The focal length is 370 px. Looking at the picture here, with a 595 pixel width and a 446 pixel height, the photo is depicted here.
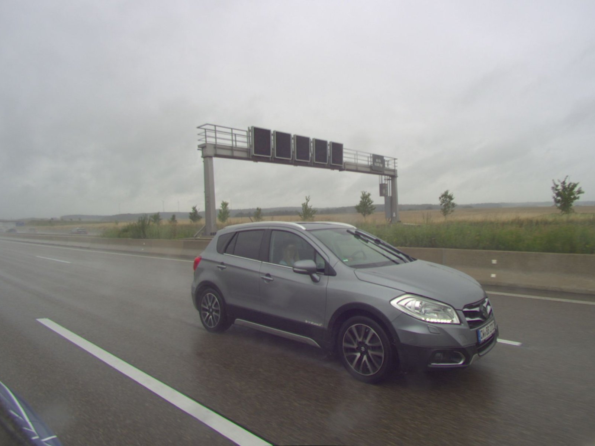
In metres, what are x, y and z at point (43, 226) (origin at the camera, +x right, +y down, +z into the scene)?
(-2.63, 0.03, 3.96)

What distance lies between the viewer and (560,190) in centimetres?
2878

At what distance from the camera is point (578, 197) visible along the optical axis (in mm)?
29076

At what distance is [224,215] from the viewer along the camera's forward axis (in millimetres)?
63386

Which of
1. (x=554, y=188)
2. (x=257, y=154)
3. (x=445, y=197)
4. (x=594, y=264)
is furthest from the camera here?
(x=445, y=197)

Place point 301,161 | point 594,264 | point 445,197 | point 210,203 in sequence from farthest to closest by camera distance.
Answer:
point 445,197, point 301,161, point 210,203, point 594,264

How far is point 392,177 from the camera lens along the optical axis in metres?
33.6

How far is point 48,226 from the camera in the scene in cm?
400

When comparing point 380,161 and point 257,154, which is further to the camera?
point 380,161

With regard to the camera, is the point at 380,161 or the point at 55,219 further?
the point at 380,161

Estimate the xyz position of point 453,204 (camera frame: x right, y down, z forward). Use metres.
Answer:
(15.31, -1.77, 35.85)

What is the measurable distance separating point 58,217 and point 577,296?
31.3 ft

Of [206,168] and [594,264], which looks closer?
[594,264]

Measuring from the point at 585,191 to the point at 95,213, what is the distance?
116 ft

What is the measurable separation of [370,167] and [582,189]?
1709 cm

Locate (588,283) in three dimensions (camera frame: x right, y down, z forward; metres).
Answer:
(6.23, 1.27, 7.71)

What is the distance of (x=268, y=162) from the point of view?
2167 centimetres

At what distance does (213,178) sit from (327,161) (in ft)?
30.4

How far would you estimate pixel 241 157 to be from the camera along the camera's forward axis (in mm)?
20971

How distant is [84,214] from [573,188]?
34126 mm

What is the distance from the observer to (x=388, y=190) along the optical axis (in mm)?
34087

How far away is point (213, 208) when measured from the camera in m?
19.5

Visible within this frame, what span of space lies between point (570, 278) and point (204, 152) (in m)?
16.6
